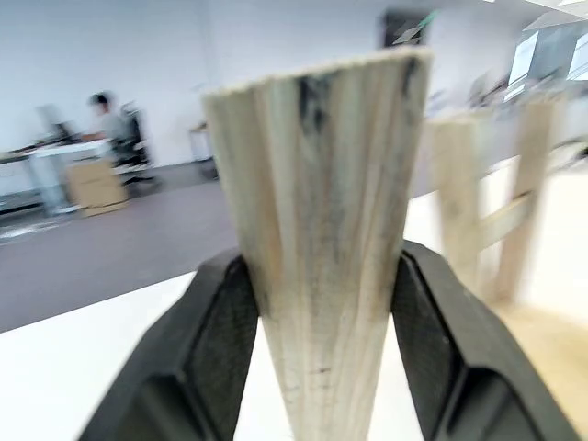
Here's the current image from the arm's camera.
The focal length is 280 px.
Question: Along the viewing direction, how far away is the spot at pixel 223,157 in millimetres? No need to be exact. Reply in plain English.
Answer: It's about 64 millimetres away.

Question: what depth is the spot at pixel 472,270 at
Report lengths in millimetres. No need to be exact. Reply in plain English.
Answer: 231 millimetres.

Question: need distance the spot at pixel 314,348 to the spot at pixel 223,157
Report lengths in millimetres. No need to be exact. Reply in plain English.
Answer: My estimate is 62 millimetres.

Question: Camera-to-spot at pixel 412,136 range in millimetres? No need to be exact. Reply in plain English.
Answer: That's 60 millimetres.

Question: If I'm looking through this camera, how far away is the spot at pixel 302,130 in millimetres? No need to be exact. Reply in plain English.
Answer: About 58 millimetres from the camera.

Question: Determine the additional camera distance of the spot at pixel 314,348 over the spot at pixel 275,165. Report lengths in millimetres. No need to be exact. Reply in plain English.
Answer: It's 25 millimetres deeper.

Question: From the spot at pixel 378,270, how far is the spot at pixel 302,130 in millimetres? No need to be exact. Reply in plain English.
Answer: approx 41 millimetres

